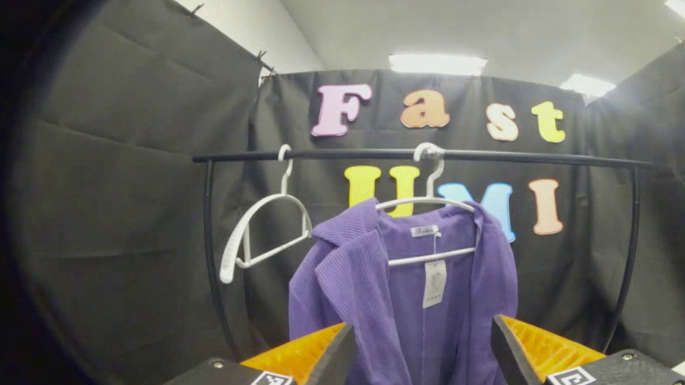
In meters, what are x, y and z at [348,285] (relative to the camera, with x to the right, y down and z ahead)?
(0.002, 0.119, 0.283)

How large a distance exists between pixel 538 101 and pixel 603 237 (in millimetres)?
809

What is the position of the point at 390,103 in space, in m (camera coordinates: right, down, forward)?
(0.247, -0.561, 1.371)

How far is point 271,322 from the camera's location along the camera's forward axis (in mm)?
1183

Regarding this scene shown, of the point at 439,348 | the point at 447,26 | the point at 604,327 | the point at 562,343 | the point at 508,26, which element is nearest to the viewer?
the point at 562,343

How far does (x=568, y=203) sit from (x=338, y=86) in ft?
4.68

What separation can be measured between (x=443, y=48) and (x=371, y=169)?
8.245 feet

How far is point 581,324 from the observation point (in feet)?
2.38

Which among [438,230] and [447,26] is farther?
[447,26]

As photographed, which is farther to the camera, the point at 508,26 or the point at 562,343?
the point at 508,26

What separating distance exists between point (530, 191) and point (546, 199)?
8.1 cm

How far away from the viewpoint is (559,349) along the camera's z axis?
67 mm

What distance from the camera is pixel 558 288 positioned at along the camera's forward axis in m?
0.78

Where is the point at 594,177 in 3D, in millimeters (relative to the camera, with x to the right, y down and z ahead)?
(1074, -77, 754)

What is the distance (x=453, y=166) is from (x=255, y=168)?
3.344ft

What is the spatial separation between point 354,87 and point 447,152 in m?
1.20

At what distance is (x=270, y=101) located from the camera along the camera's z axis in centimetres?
152.9

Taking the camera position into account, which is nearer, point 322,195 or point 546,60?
point 322,195

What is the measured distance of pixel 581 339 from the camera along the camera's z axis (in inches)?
28.17

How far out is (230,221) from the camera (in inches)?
48.97

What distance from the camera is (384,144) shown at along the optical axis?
1.36 m

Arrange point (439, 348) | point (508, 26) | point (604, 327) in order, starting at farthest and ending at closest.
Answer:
point (508, 26) → point (604, 327) → point (439, 348)

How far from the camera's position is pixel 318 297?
306 millimetres
